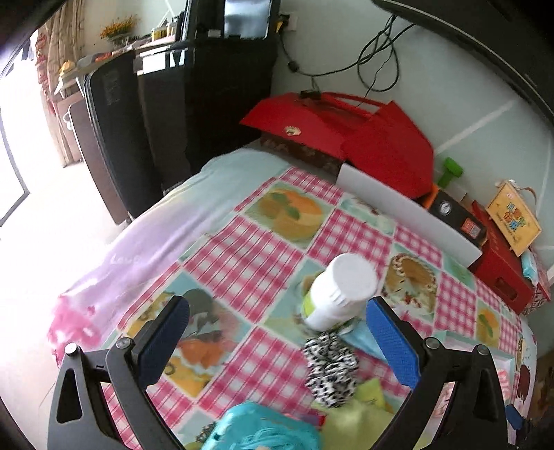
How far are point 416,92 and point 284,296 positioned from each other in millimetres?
678

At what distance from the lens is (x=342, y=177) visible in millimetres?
449

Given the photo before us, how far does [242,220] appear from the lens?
1.088 ft

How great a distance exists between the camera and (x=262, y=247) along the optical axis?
30.8 cm

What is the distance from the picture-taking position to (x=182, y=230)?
30.2cm

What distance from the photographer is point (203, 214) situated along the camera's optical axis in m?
0.328

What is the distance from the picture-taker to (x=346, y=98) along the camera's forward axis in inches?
18.55

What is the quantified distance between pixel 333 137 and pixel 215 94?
0.348 meters

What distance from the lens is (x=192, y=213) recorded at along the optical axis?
326 millimetres

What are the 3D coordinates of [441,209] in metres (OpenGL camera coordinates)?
(0.351, 0.061, -0.348)

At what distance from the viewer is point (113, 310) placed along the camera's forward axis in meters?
0.209

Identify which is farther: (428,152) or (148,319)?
(428,152)

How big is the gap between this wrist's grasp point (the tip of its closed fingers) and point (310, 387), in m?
0.126

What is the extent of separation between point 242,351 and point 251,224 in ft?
0.614

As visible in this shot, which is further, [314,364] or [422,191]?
[422,191]

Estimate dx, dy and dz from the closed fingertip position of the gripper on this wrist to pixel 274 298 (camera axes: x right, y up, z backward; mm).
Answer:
(-1, -43, -133)

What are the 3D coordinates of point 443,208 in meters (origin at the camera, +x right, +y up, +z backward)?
(0.354, 0.062, -0.346)

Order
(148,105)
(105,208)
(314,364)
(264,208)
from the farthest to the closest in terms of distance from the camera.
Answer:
(105,208)
(148,105)
(264,208)
(314,364)

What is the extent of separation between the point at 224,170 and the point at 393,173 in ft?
1.145

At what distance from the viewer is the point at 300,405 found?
0.183 meters

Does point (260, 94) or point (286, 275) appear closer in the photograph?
point (286, 275)

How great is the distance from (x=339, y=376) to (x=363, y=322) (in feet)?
0.260

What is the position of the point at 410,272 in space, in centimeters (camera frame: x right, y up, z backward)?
(23.0, -5.9, -30.9)

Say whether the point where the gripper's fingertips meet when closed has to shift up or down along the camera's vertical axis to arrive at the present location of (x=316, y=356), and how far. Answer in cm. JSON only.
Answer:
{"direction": "down", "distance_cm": 9.4}

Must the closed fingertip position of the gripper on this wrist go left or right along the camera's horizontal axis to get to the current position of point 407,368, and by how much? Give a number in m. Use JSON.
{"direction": "right", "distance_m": 0.052}

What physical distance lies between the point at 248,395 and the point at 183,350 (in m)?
0.090

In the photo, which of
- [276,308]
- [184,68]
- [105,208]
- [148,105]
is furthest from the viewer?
[105,208]
